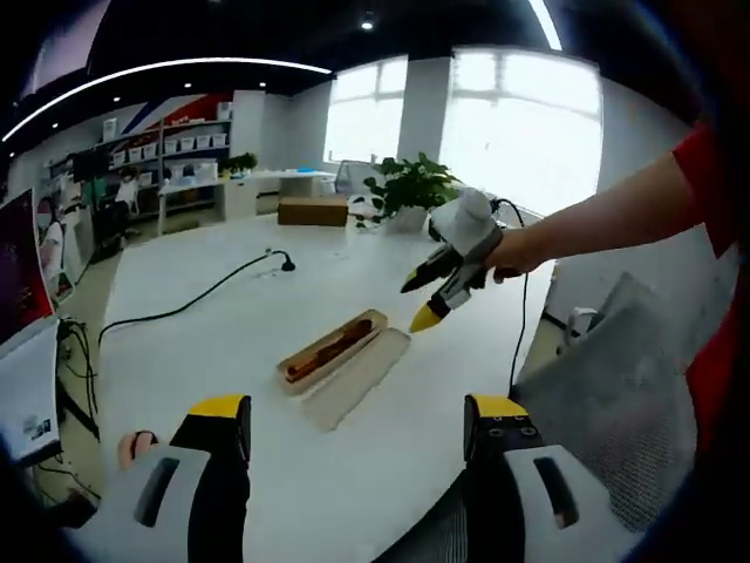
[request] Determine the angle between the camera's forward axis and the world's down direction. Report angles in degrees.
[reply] 62°.
